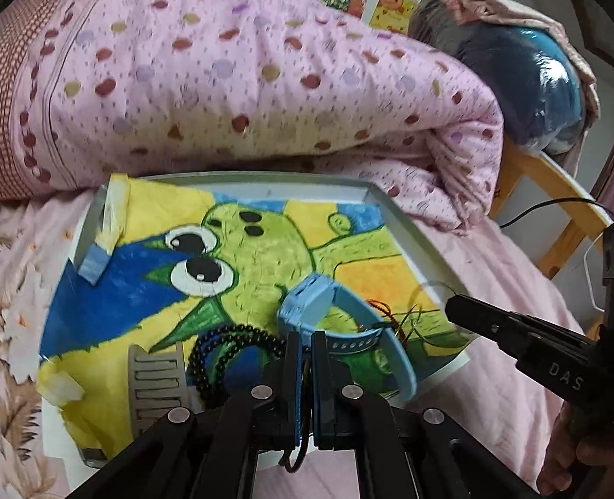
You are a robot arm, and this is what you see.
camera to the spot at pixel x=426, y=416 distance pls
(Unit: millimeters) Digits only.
60
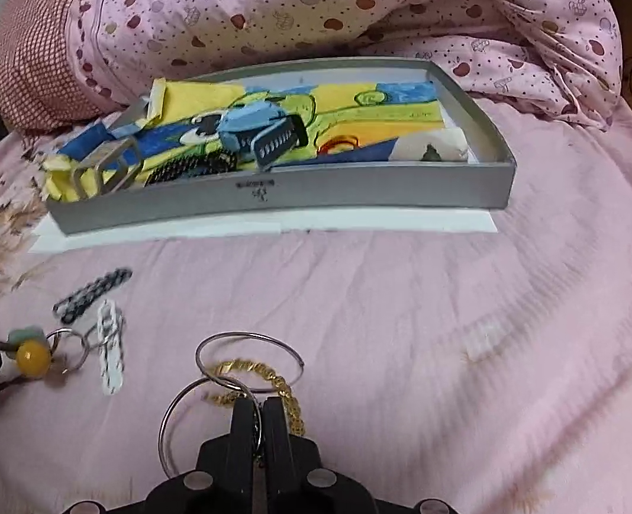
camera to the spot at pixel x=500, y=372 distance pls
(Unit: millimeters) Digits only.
133
